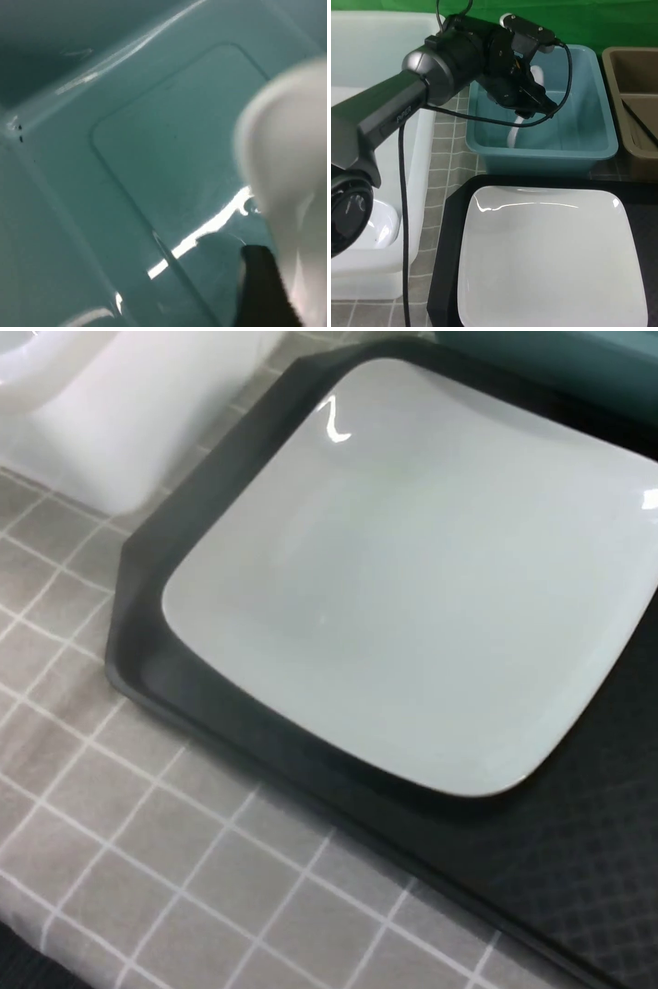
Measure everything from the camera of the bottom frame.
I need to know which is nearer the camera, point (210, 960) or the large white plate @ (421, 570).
Point (210, 960)
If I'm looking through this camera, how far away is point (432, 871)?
39.8 cm
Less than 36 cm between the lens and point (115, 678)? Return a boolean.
False
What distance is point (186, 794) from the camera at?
45.0 cm
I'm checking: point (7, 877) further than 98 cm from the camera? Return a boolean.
False
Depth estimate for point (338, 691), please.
45.5 cm
